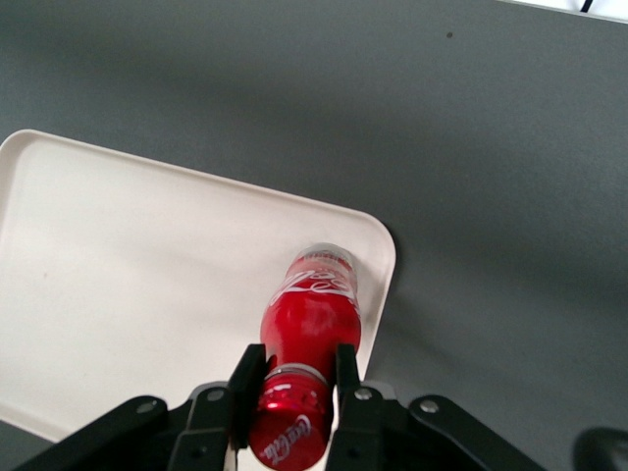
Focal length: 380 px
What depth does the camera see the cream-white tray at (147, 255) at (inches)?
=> about 13.2 inches
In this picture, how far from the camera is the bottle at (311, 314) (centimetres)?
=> about 15.9 centimetres
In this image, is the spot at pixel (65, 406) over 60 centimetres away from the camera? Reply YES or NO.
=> NO
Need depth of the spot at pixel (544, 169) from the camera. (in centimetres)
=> about 28.6 centimetres
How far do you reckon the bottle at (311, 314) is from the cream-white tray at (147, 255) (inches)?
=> about 9.1 inches
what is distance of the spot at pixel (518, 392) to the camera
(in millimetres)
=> about 285 millimetres
